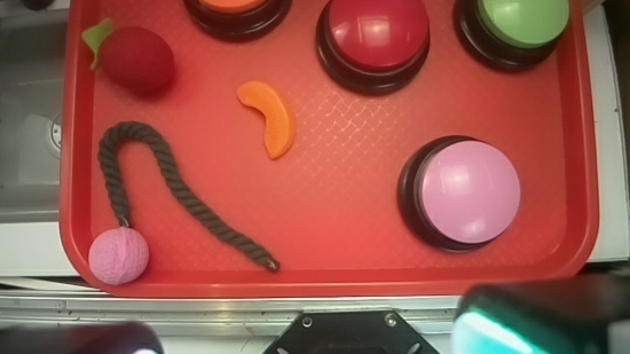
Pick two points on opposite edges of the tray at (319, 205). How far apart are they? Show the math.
Physical size ≈ 40.7 cm
Edges: (64, 113), (591, 113)
Size in the image = 591 - 64 = 527 px
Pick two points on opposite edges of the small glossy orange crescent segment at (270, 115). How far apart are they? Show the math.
Physical size ≈ 5.6 cm
Edges: (253, 81), (288, 148)
Size in the image = √((288 - 253)² + (148 - 81)²) = 76 px
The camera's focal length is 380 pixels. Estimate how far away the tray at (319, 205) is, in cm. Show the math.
Depth = focal length × physical size / size in the image = 380 × 40.7 / 527 = 29.3 cm
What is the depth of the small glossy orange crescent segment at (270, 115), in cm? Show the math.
Depth = focal length × physical size / size in the image = 380 × 5.6 / 76 = 28.0 cm
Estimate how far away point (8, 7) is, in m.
0.297
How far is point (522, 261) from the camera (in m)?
0.288
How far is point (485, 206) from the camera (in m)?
0.253
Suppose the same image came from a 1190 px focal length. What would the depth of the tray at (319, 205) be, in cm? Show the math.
Depth = focal length × physical size / size in the image = 1190 × 40.7 / 527 = 91.9 cm
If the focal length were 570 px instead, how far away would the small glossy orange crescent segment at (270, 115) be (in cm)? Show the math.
Depth = focal length × physical size / size in the image = 570 × 5.6 / 76 = 42.0 cm
